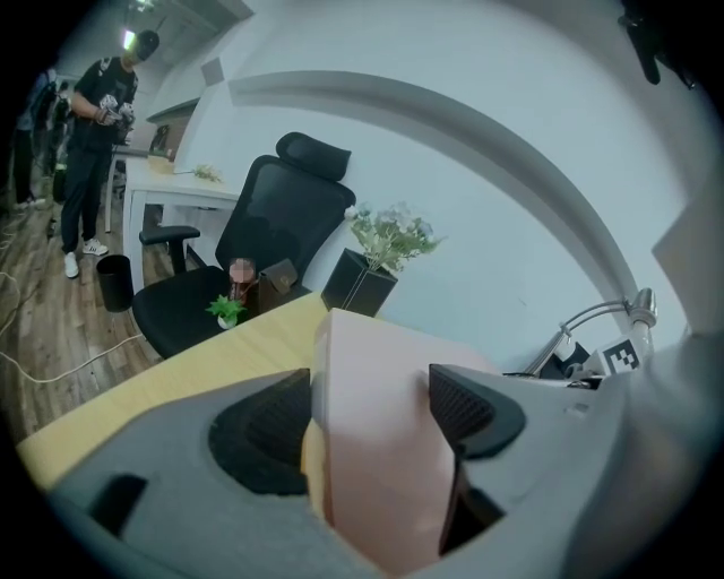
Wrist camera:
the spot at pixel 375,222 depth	37.6 cm
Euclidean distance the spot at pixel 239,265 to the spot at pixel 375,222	49.4 cm
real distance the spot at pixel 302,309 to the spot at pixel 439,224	63.0 cm
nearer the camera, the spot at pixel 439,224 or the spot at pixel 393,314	the spot at pixel 439,224
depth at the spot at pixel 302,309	29.3 cm
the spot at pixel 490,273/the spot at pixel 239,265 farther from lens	the spot at pixel 490,273
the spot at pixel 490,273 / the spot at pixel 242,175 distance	148.6 cm
